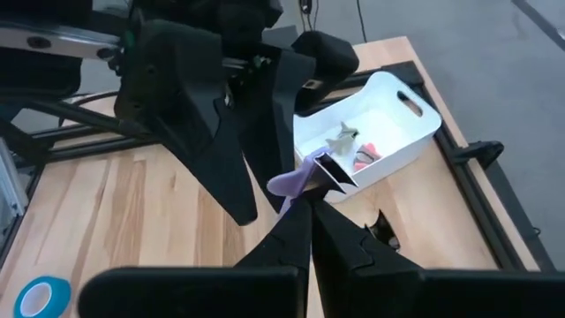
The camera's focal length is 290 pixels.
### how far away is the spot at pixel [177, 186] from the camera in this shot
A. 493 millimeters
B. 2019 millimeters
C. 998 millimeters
A.

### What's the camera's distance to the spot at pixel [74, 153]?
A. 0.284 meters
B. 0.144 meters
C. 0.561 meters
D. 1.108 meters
C.

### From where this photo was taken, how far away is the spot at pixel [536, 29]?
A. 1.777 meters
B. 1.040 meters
A.

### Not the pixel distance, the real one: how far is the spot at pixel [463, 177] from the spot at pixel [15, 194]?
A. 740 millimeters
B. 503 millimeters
A.

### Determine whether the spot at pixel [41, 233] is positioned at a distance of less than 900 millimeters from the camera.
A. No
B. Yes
B.

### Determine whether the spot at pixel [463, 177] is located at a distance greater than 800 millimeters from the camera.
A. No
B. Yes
A.

